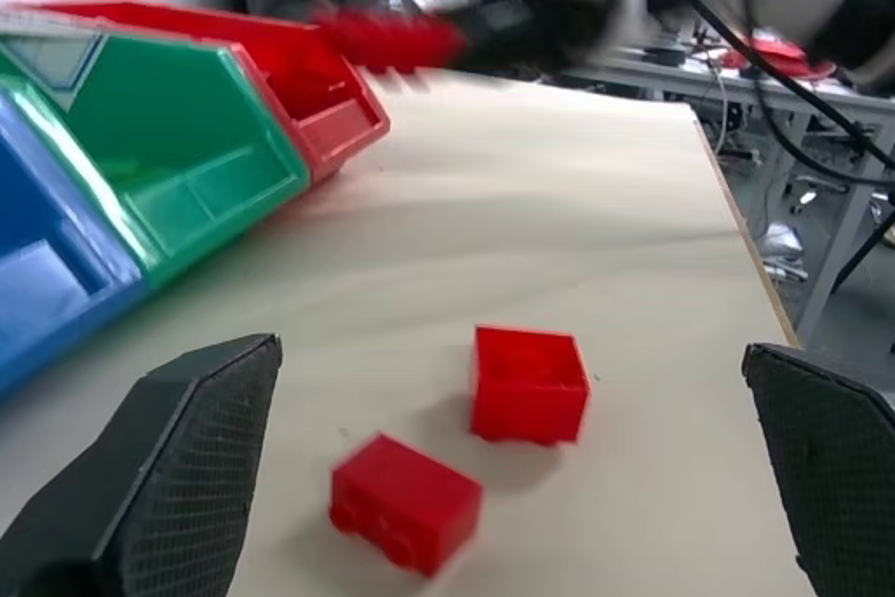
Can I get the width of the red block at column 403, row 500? 0.024 m.
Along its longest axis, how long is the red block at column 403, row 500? 0.035 m.
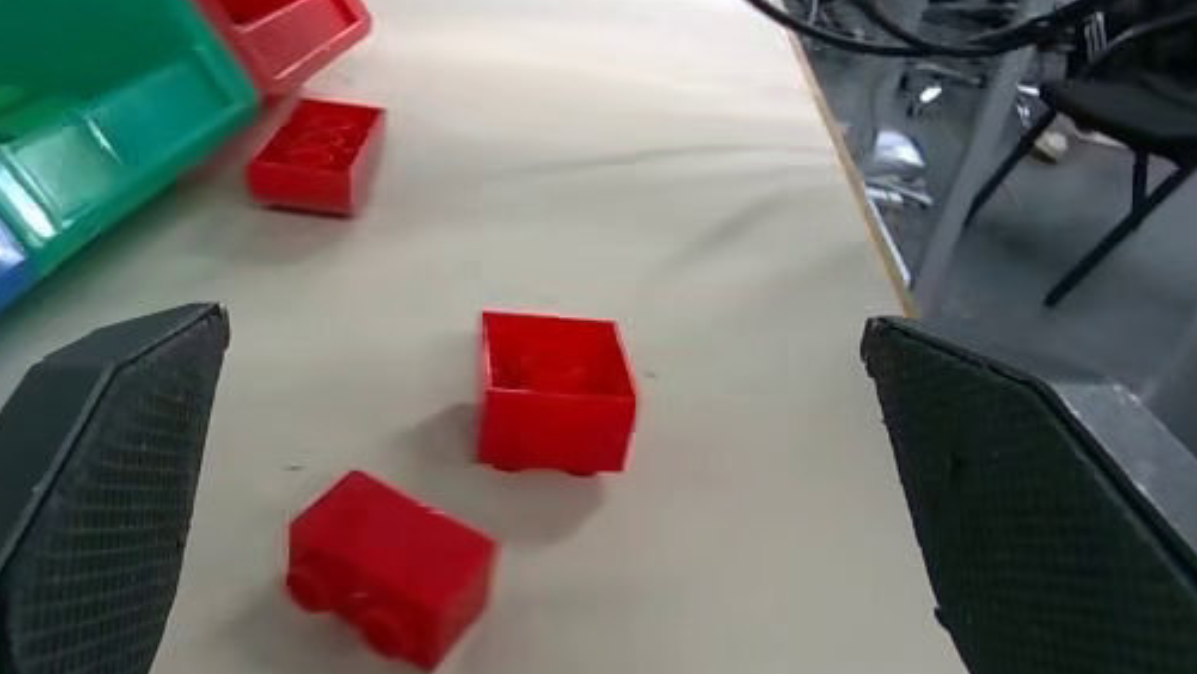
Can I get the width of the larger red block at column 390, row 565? 0.025 m.
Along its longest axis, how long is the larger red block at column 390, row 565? 0.036 m.
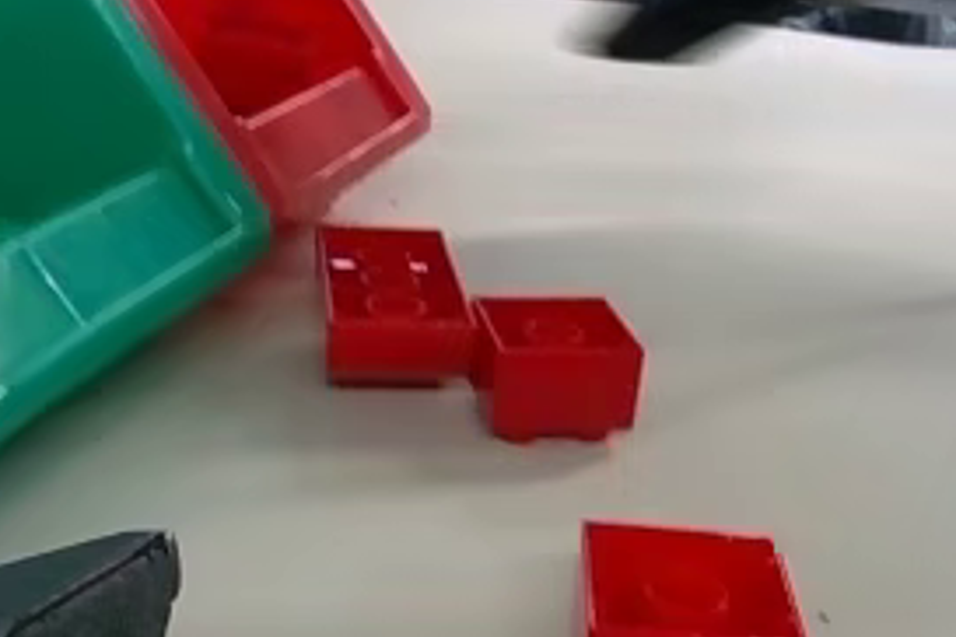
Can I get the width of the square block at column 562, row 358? 0.036 m.
